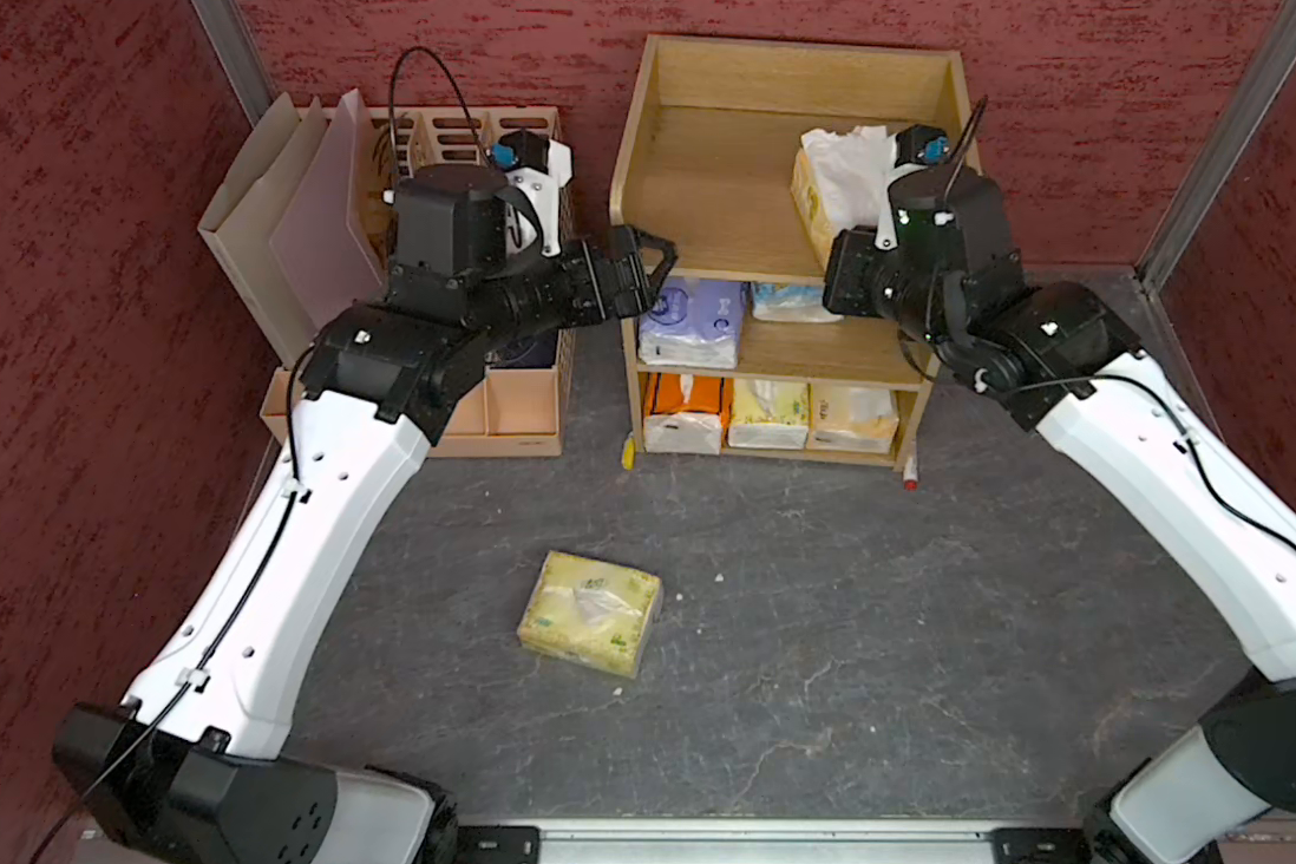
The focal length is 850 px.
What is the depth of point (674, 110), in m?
0.935
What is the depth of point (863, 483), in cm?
101.9
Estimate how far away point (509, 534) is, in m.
0.970
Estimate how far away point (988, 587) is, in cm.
93.7
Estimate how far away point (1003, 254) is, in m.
0.533
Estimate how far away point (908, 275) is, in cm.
55.9
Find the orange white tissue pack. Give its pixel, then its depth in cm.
(691, 414), 96.9 cm
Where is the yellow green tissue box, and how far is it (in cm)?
(573, 602), 85.6 cm
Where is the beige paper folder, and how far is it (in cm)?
(275, 170), 89.3 cm
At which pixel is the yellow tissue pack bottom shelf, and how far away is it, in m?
(767, 414), 0.980 m
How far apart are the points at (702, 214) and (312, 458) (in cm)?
47.0
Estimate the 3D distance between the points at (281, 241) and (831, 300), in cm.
55.2
